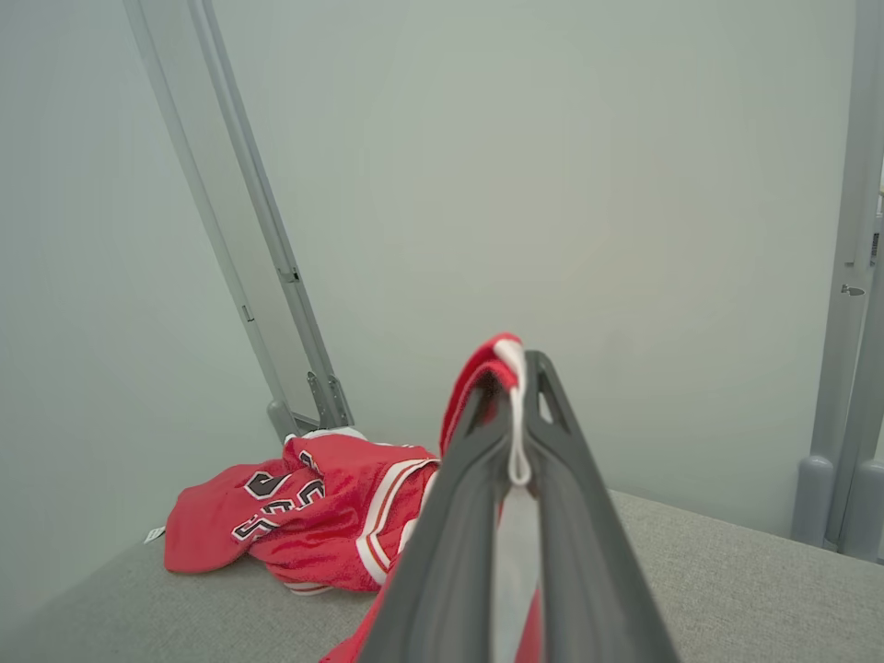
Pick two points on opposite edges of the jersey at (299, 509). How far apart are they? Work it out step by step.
True size ≈ 13.0 cm
Edges: (286, 585), (313, 432)
Apparent size = √((313 - 286)² + (585 - 432)²) = 155 px
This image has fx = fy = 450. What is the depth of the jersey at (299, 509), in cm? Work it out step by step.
Depth = focal length × true size / apparent size = 450 × 13.0 / 155 = 37.7 cm
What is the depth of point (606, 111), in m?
0.527
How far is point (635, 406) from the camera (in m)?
0.641
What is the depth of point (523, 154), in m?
0.594
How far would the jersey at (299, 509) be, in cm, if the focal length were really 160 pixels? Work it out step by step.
Depth = focal length × true size / apparent size = 160 × 13.0 / 155 = 13.4 cm
